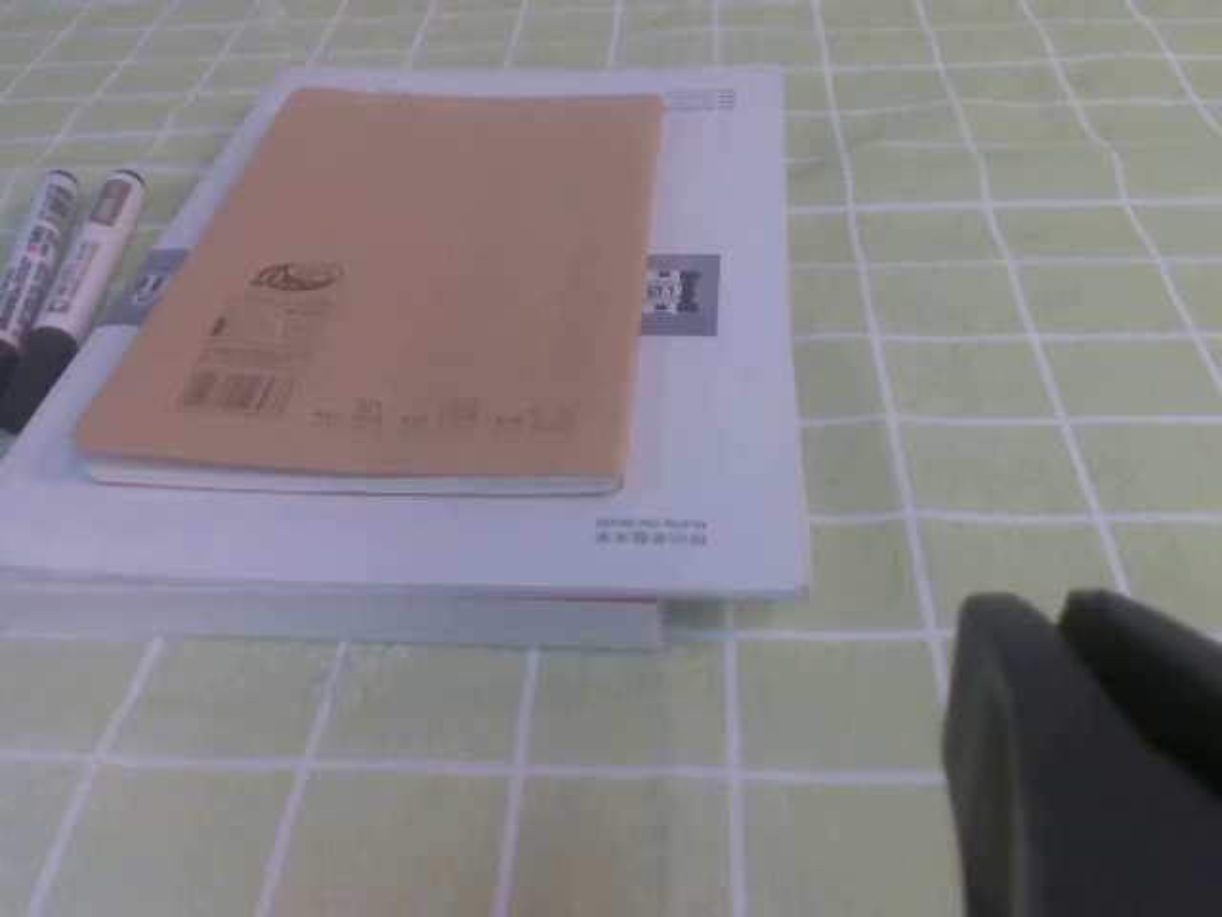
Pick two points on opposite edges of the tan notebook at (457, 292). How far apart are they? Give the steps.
Real size ≈ 14.1 cm
Opposite edges: (171, 287), (641, 296)
Size in the image = sqrt((641 - 171)^2 + (296 - 287)^2) = 470 px
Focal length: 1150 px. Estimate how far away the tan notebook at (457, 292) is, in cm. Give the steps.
Depth = focal length * real size / size in the image = 1150 * 14.1 / 470 = 34.5 cm
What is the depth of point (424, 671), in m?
0.277
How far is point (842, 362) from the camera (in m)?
0.355
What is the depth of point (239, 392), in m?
0.312
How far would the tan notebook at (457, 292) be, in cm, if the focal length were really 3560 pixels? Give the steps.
Depth = focal length * real size / size in the image = 3560 * 14.1 / 470 = 106.8 cm
